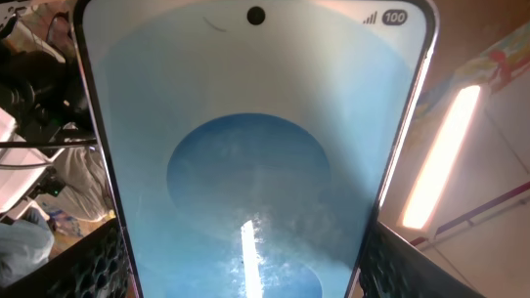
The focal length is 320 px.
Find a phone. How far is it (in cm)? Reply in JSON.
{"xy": [252, 78], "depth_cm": 6.4}
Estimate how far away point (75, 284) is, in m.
0.065
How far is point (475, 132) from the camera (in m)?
2.064
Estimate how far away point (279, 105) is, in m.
0.067
